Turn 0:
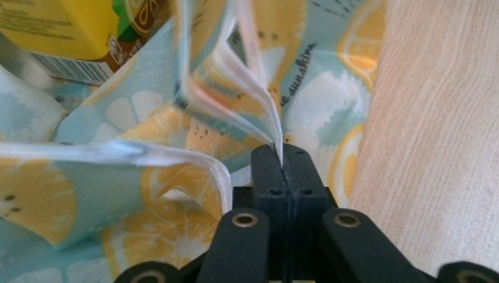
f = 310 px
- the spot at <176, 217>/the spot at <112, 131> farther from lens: The spot at <112, 131>.
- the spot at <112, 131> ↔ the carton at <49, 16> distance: 4.5cm.
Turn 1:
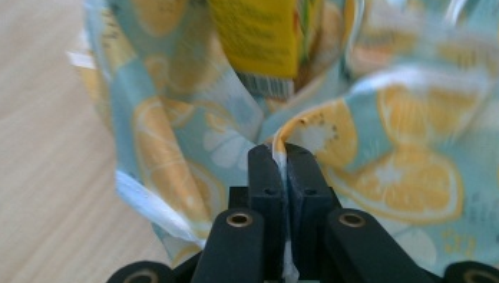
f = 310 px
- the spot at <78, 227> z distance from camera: 17.3cm.
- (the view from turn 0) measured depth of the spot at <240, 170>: 10.6cm.
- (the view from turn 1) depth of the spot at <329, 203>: 7.9cm.
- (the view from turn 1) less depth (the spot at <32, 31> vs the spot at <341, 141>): The spot at <341, 141>.
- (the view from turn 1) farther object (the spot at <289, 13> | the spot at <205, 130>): The spot at <205, 130>.
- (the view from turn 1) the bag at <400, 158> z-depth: 14.7cm.
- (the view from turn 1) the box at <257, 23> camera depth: 14.0cm.
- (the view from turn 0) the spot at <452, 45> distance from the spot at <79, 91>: 17.6cm.
